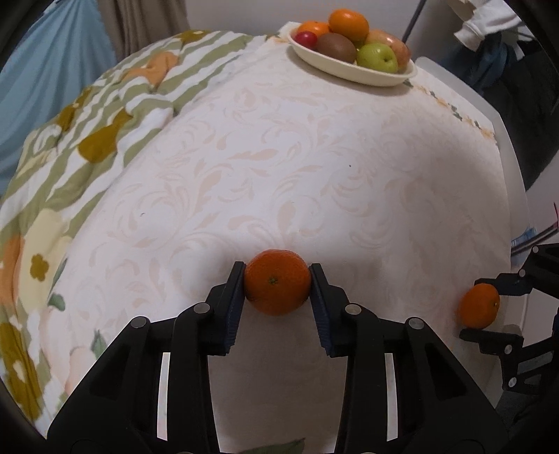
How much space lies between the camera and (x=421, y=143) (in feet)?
0.619

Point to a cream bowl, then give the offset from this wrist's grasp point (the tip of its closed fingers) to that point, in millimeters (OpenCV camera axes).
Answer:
(349,68), offset (81, -198, 61)

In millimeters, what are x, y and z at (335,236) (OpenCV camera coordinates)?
(39, 15, 143)

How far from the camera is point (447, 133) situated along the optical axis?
20.3cm

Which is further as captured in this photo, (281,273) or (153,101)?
(153,101)

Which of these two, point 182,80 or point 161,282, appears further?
point 182,80

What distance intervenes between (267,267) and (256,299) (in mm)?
17

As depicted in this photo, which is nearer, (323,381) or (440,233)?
(323,381)

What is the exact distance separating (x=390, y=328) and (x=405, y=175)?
0.146 m

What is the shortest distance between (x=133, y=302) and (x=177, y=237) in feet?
0.195

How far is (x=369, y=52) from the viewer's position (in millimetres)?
184

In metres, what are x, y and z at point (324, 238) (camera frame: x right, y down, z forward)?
(0.031, 0.016, 0.142)

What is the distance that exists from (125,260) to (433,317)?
9.35 inches

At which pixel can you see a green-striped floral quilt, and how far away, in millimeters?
[105,122], 444 millimeters

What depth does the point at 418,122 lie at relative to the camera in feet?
0.669

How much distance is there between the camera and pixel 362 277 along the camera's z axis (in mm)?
132

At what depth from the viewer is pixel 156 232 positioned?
13.9cm

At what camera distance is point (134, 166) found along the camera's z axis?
164mm

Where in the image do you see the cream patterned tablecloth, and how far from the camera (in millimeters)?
[314, 168], 166 millimeters

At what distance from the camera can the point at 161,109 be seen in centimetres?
38.3
